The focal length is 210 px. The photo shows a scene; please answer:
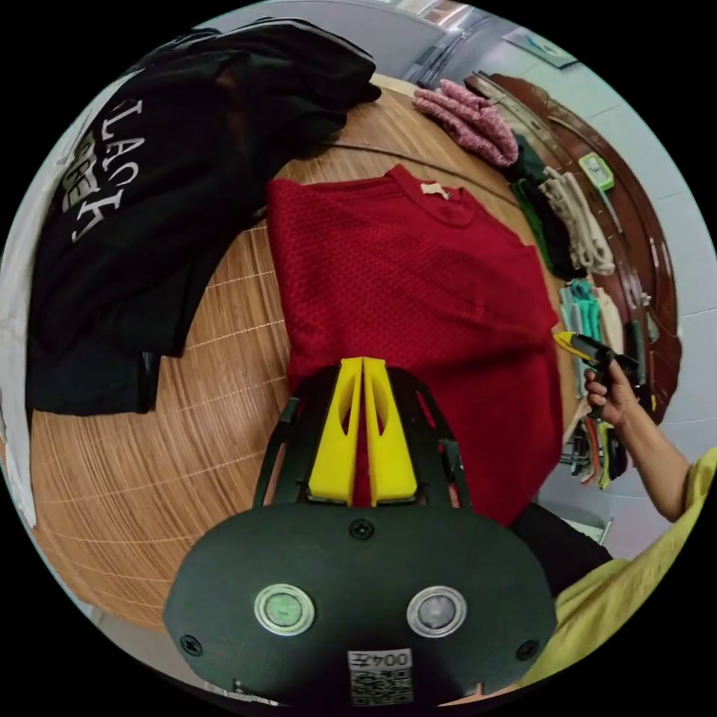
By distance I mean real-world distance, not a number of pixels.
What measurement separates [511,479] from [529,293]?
13.64 inches

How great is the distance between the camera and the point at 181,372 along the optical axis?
0.151 m

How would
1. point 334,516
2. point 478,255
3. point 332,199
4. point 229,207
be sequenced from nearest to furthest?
1. point 334,516
2. point 229,207
3. point 332,199
4. point 478,255

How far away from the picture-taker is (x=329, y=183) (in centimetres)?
20.5

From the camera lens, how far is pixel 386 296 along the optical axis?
20.3cm

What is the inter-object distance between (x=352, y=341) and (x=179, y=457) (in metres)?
0.198

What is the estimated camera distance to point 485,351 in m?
0.248

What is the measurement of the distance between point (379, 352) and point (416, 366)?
0.140 feet

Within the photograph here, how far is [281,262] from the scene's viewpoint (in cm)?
17.1

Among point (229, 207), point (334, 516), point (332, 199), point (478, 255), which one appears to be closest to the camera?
point (334, 516)

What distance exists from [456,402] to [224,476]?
0.872 ft

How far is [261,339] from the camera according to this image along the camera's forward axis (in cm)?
18.2

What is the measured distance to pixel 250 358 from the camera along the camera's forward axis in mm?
177

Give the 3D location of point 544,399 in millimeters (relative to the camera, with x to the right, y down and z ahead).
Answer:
(372, 67, 328)

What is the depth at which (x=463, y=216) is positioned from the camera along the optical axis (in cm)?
28.1

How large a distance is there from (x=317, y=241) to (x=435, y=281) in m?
0.140

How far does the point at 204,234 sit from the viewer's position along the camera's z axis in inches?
5.36

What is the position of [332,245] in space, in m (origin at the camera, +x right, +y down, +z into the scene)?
(-0.027, -0.119, 0.188)

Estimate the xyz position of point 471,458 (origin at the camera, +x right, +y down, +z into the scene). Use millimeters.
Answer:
(149, 123, 244)

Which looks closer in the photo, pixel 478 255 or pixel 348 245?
pixel 348 245

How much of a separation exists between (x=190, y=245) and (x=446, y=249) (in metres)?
0.289

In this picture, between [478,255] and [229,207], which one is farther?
[478,255]
